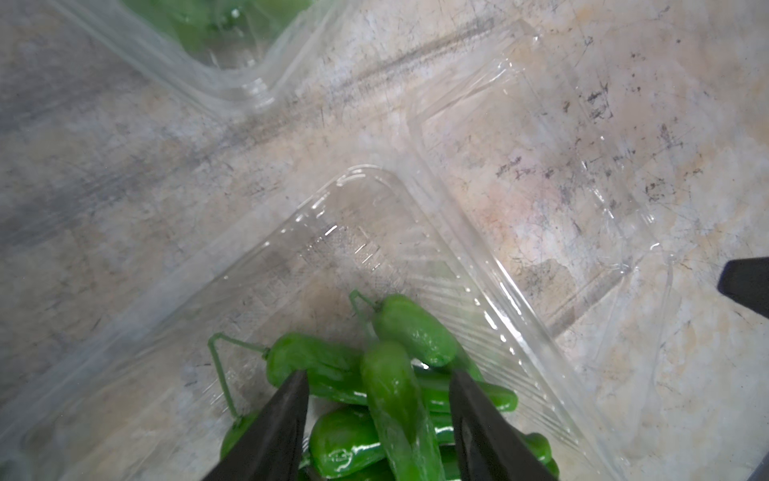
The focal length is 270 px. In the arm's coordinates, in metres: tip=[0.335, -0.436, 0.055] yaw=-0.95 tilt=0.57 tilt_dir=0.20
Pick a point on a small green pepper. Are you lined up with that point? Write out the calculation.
Small green pepper: pixel (396, 406)
Spot straight below the gripper: (381, 387)
Offset right in the picture ≈ 0.005 m
Offset up in the picture ≈ -0.006 m
Picture right, in the arm's axes = (cos(yaw), sin(yaw)) = (cos(-0.95), sin(-0.95)) = (0.582, -0.813)
Picture up, in the arm's axes = (-sin(yaw), cos(yaw)) = (0.813, 0.582)
Move = offset right × picture right + offset up × picture up = 0.005 × (0.582, -0.813) + (-0.006) × (0.813, 0.582) = (-0.002, -0.008) m
New position = tip + move = (0.335, -0.436) + (-0.002, -0.008) = (0.333, -0.444) m
Distance to move = √((-0.002)² + (-0.008)²) = 0.008 m
Lined up (within 0.02 m)? 0.008 < 0.02, so yes
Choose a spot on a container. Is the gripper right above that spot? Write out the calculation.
Container: pixel (124, 415)
Spot straight below the gripper: (381, 387)
Offset right in the picture ≈ -0.098 m
Offset up in the picture ≈ -0.017 m
Picture right, in the arm's axes = (cos(yaw), sin(yaw)) = (cos(-0.95), sin(-0.95)) = (0.582, -0.813)
Picture up, in the arm's axes = (-sin(yaw), cos(yaw)) = (0.813, 0.582)
Move = offset right × picture right + offset up × picture up = -0.098 × (0.582, -0.813) + (-0.017) × (0.813, 0.582) = (-0.071, 0.070) m
New position = tip + move = (0.335, -0.436) + (-0.071, 0.070) = (0.264, -0.366) m
Distance to move = √((-0.071)² + 0.070²) = 0.100 m
Lined up (within 0.02 m)? 0.100 ≥ 0.02, so no
